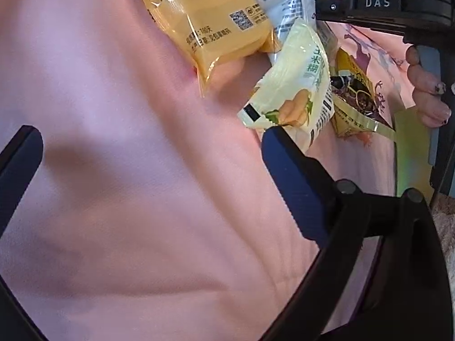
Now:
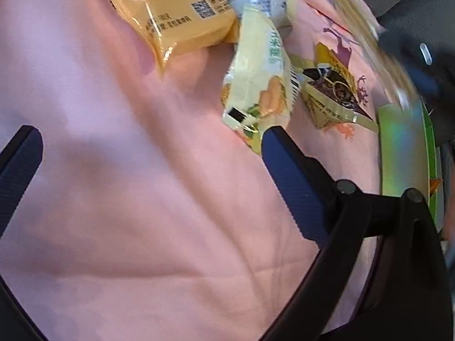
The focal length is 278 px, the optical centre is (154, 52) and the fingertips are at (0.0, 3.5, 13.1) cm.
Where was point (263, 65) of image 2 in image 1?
[297, 78]
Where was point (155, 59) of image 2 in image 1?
[197, 74]
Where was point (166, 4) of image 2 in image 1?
[206, 16]
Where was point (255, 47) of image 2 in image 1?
[294, 59]
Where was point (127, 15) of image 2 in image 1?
[166, 27]
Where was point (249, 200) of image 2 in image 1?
[273, 212]
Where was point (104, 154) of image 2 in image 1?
[125, 167]
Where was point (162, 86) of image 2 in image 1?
[200, 100]
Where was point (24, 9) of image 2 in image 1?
[45, 19]
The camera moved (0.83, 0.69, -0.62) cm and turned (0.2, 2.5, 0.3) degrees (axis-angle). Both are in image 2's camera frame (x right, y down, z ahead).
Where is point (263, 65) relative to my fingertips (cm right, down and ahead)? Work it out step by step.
Match in image 1: (297, 78)
Lens distortion: too large to triangulate
Depth by eye ≈ 16.3 cm
Right of the camera ≈ 6.7 cm
Down from the camera ≈ 0.8 cm
From the fingertips = (right, down, depth) - fingertips = (6.7, 0.8, 16.3) - (0.0, 3.5, 13.1) = (6.7, -2.7, 3.2) cm
Is that point where the fingertips would close? no
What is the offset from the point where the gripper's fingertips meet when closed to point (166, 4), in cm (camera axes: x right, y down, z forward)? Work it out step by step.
Match in image 1: (206, 16)
Lens distortion: too large to triangulate
Depth by eye ≈ 16.2 cm
Right of the camera = (x - centre x) * depth / focal length = (166 - 154) * 16.2 / 278 = 0.7 cm
Down from the camera = (y - centre y) * depth / focal length = (4 - 52) * 16.2 / 278 = -2.8 cm
From the fingertips = (right, down, depth) - fingertips = (0.7, -2.8, 16.2) - (0.0, 3.5, 13.1) = (0.7, -6.3, 3.1) cm
Is that point where the fingertips would close? no
